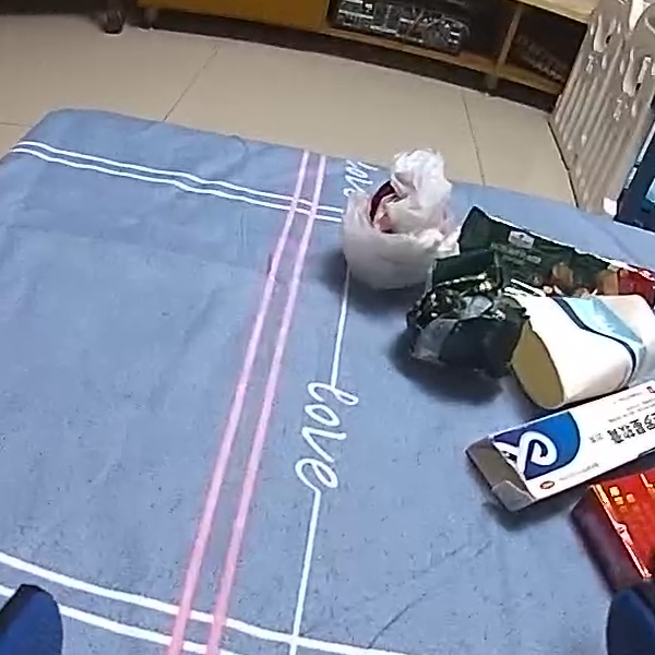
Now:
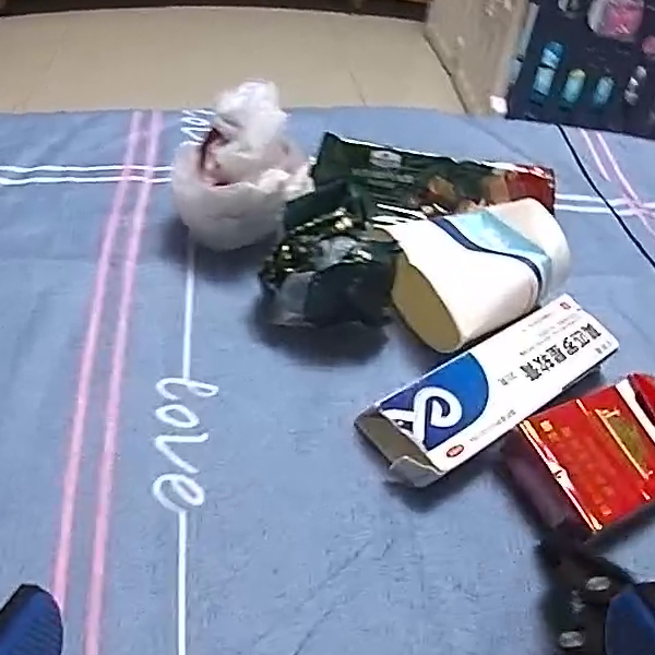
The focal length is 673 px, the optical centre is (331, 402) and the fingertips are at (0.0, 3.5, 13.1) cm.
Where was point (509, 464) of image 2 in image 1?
[581, 514]
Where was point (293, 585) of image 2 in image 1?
[399, 566]
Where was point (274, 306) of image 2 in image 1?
[416, 342]
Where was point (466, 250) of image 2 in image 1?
[577, 328]
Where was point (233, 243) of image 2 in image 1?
[387, 284]
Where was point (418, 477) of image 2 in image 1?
[513, 502]
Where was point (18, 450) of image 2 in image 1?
[178, 414]
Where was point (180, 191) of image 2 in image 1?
[351, 231]
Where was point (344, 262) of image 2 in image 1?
[483, 317]
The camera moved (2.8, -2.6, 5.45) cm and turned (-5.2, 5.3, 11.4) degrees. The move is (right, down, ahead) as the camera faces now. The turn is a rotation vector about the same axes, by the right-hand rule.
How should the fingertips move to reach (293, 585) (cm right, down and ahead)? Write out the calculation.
In image 1: (399, 566)
Lens distortion: small
Without the rotation = (399, 566) rotated by (5.2, -5.3, -11.4) degrees = (361, 492)
Shift in y = 492 − 585 = -93 px
Pixels from centre = 492 − 402 = 90 px
Depth = (focal length × move down − pixels from centre × move ahead) / shift = (673 × (-2.6) − 90 × 5.45) / (-93) = (-1749.8 − 490.5) / (-93) = -2240.3 / (-93) = 24.1 cm
Right of the camera ≈ -1.4 cm
Down from the camera ≈ 6.8 cm
From the fingertips = (right, down, depth) − fingertips = (-1.4, 6.8, 24.1) − (0.0, 3.5, 13.1) = (-1.4, 3.3, 11.0) cm
Would the fingertips close on that exact spot? no
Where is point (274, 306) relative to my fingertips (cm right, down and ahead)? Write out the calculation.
In image 1: (416, 342)
Lens distortion: small
Without the rotation = (416, 342) rotated by (5.2, -5.3, -11.4) degrees = (335, 271)
Shift in x = 335 − 274 = 61 px
Pixels from centre = 335 − 331 = 4 px
Depth = (focal length × move right − pixels from centre × move ahead) / shift = (673 × 2.8 − 4 × 5.45) / 61 = (1884.4 − 21.8) / 61 = 1862.6 / 61 = 30.5 cm
Right of the camera = (x − centre x) × depth / focal length = (274 − 331) × 30.5 / 673 = -2.6 cm
Down from the camera = (y − centre y) × depth / focal length = (306 − 402) × 30.5 / 673 = -4.4 cm
From the fingertips = (right, down, depth) − fingertips = (-2.6, -4.4, 30.5) − (0.0, 3.5, 13.1) = (-2.6, -7.9, 17.4) cm
Would the fingertips close on that exact spot? no
